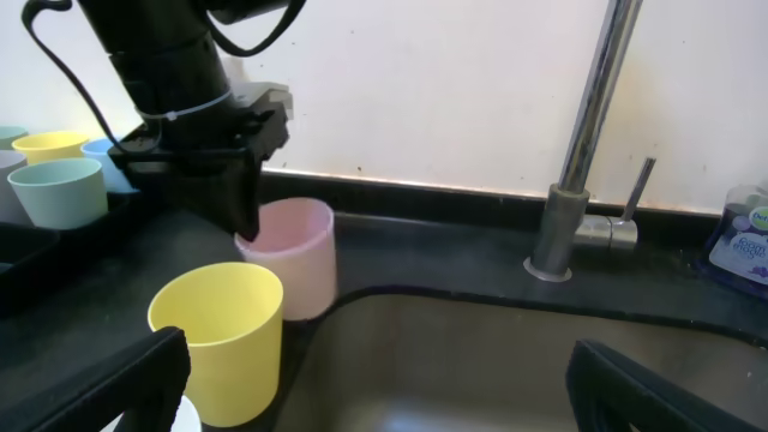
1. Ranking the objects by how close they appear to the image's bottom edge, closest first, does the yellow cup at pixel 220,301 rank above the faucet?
Yes
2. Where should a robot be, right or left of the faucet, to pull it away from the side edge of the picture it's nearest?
Left
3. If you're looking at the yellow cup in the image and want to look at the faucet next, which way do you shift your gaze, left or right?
Right
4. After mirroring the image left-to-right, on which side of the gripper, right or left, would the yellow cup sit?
Right
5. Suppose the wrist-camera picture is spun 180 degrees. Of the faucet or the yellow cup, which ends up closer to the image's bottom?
The faucet
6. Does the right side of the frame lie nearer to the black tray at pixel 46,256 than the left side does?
No
